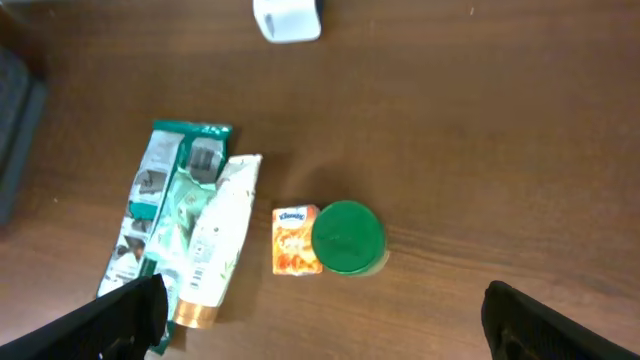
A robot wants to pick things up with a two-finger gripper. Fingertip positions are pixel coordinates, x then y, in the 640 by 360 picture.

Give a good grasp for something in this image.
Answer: [[327, 277], [375, 203]]

